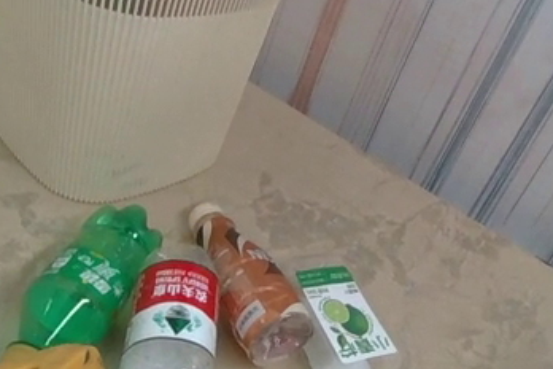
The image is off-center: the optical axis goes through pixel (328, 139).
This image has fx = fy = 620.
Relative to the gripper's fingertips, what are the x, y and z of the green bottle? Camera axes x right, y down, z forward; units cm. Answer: [-17.1, 7.4, 31.4]
